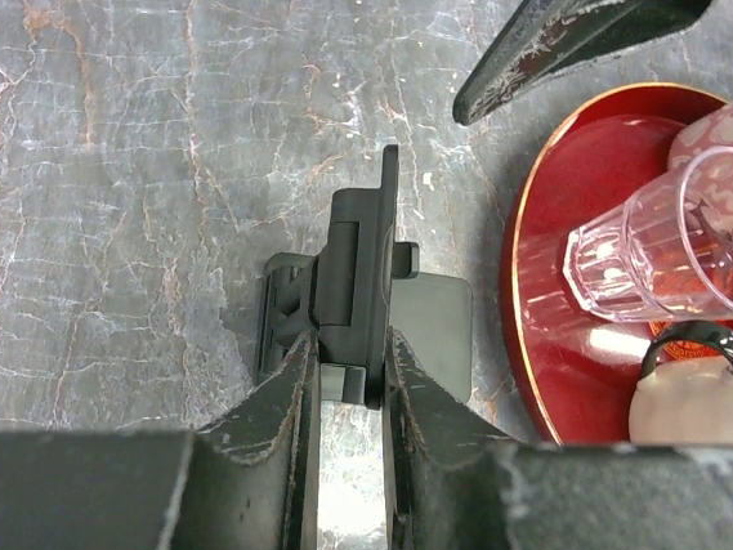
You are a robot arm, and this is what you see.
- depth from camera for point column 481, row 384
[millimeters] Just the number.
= 281
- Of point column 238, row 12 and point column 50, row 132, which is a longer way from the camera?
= point column 238, row 12
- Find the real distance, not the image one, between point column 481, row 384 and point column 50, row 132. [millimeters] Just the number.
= 253
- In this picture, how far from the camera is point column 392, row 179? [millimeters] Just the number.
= 138
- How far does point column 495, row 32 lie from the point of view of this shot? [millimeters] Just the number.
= 337
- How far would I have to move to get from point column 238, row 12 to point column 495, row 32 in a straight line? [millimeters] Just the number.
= 167
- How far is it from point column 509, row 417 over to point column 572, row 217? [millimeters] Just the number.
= 133
